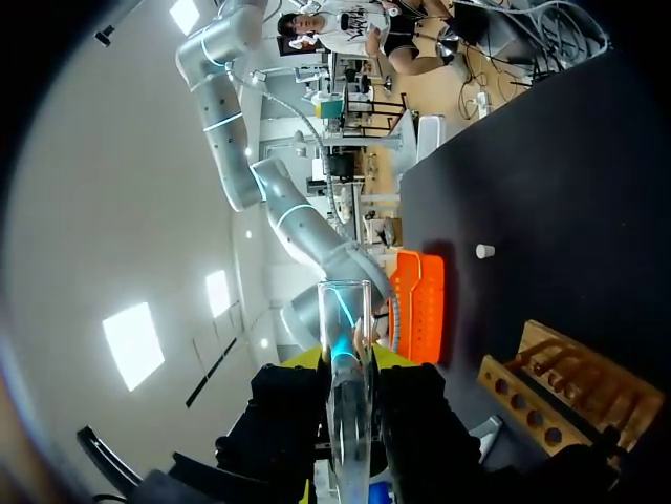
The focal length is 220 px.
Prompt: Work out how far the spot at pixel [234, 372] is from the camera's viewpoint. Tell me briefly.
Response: Roughly 2.92 meters from the viewpoint.

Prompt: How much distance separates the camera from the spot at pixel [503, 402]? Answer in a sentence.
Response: The camera is 0.16 meters from the spot at pixel [503, 402].

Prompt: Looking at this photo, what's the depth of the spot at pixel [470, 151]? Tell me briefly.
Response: About 0.31 meters from the camera.

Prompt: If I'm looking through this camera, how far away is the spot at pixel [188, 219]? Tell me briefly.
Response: 2.19 meters from the camera.

